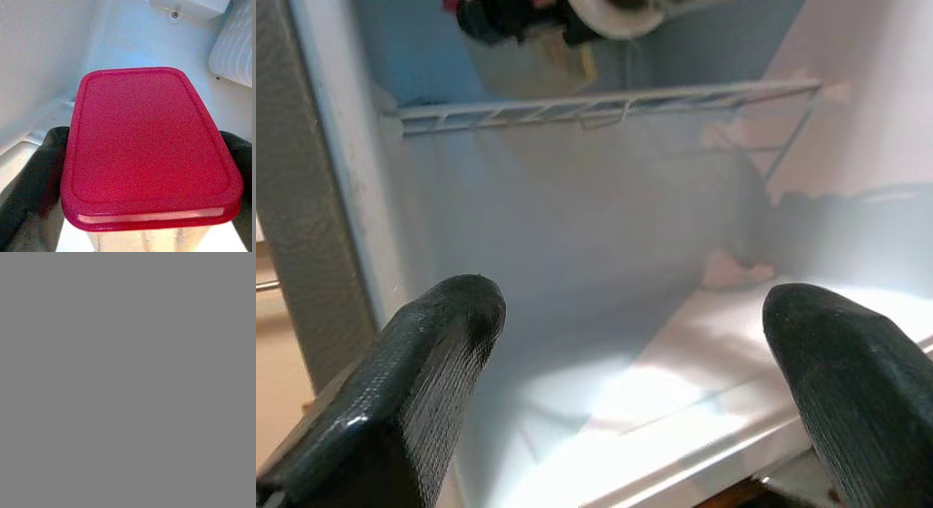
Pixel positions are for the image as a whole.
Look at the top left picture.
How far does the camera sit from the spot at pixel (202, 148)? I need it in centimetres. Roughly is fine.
approximately 7 cm
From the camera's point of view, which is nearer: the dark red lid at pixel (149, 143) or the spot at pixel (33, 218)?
the spot at pixel (33, 218)
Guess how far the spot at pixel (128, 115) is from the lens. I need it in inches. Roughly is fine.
approximately 3 in
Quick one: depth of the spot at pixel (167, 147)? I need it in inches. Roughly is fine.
approximately 3 in
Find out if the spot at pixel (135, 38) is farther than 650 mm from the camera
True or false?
false
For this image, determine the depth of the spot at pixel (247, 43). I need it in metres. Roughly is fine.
approximately 0.18 m
